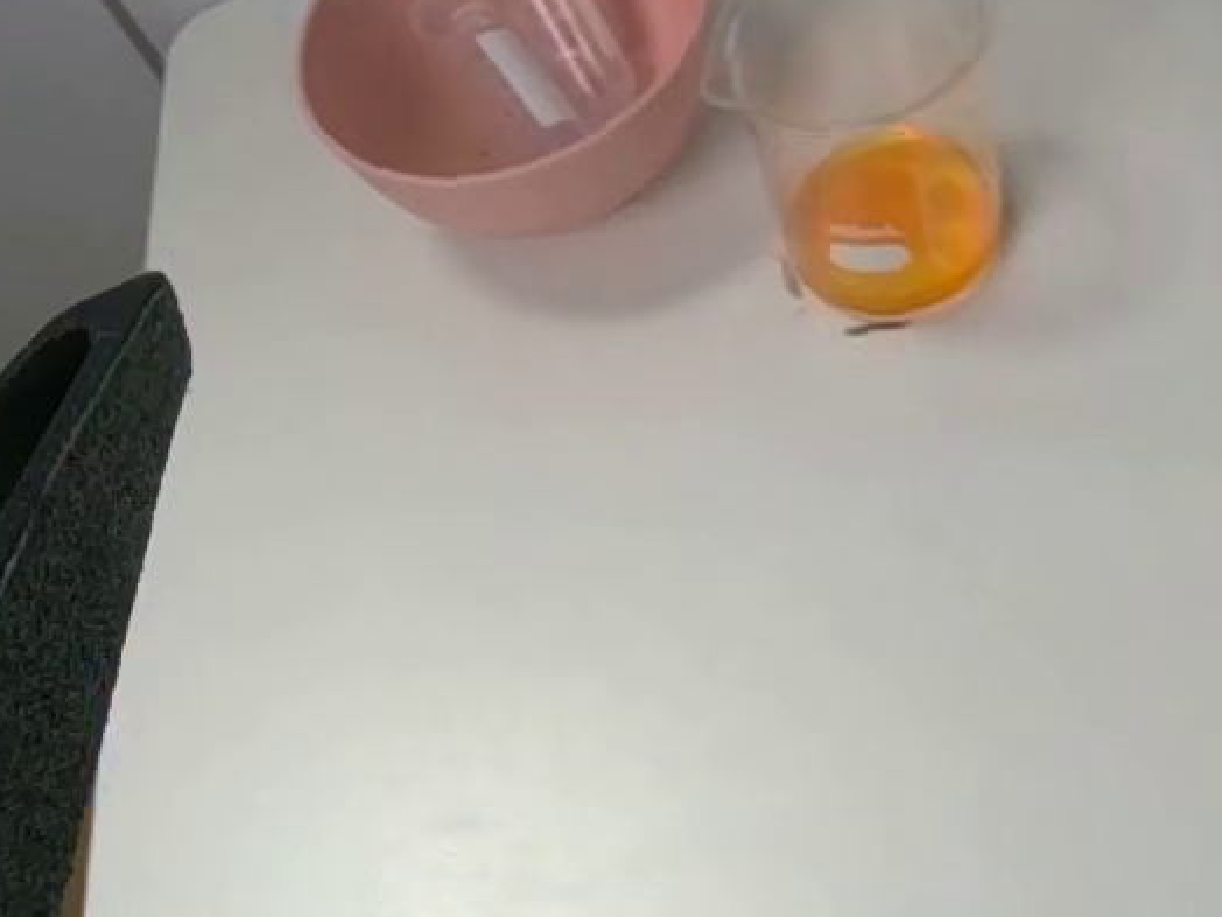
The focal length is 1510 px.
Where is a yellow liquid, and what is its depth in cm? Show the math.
Pixel: (894, 222)
Endpoints: (790, 259), (992, 192)
Size in the image = sqrt((992 - 790)**2 + (259 - 192)**2) = 213 px
Physical size ~ 6.7 cm
Depth = focal length * physical size / size in the image = 1510 * 6.7 / 213 = 47.5 cm
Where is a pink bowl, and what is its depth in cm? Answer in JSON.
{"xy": [416, 117], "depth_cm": 57.4}
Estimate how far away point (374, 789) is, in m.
0.47
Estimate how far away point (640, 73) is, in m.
0.57
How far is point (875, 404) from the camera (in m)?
0.49
